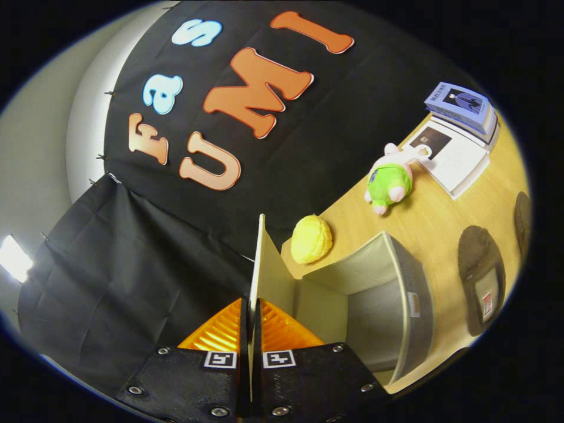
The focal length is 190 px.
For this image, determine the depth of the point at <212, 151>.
764 mm
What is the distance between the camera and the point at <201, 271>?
937 mm
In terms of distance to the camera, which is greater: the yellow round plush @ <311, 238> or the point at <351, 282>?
the yellow round plush @ <311, 238>
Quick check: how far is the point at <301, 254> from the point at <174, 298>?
695 mm
